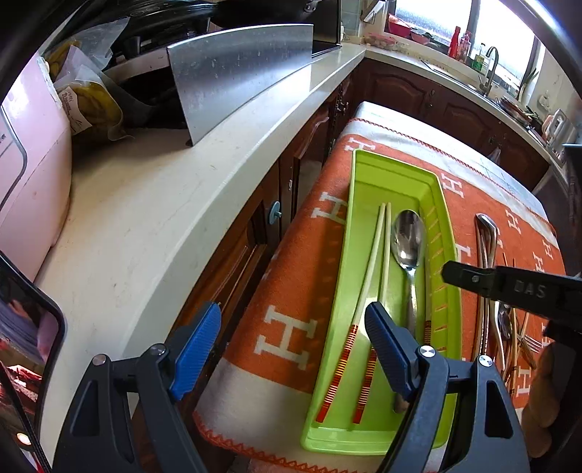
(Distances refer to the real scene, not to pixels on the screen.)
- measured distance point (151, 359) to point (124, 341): 1.5 inches
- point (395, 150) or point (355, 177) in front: Point (355, 177)
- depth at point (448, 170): 12.5 inches
